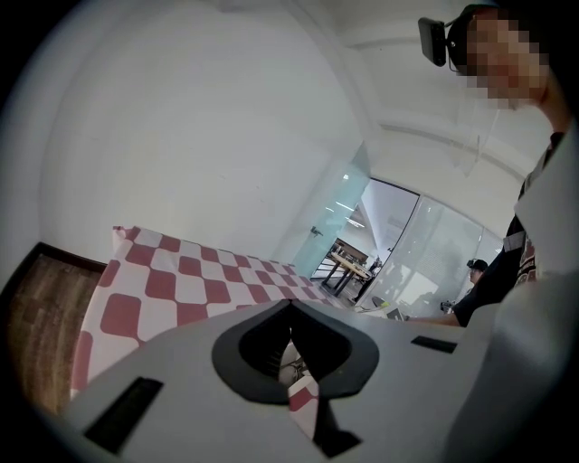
farther from camera (pixel (287, 165) vs pixel (325, 191)):
Pixel (325, 191)
pixel (277, 221) depth:
139 centimeters
pixel (308, 244) depth:
178 centimeters
distance from camera to pixel (345, 252):
316 centimeters
range to pixel (329, 127):
120 centimeters
